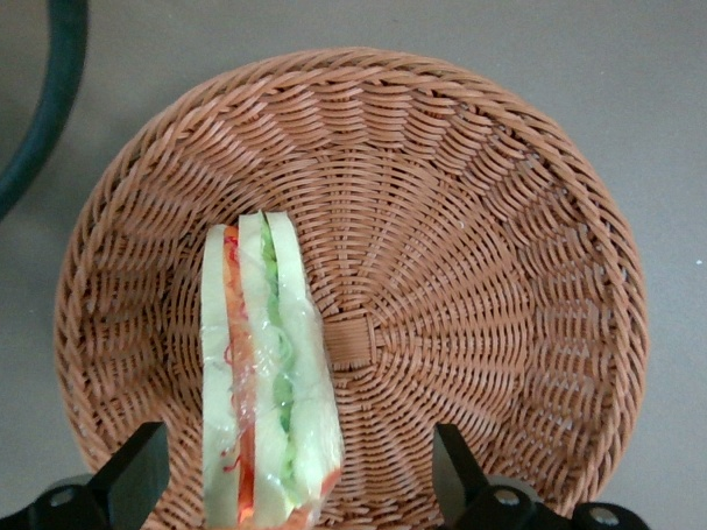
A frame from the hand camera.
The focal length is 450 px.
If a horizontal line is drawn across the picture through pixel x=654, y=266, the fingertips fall below it.
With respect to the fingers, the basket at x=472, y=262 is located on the right.
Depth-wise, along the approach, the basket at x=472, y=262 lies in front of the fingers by 9.8 cm.
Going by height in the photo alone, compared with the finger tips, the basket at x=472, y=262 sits higher.
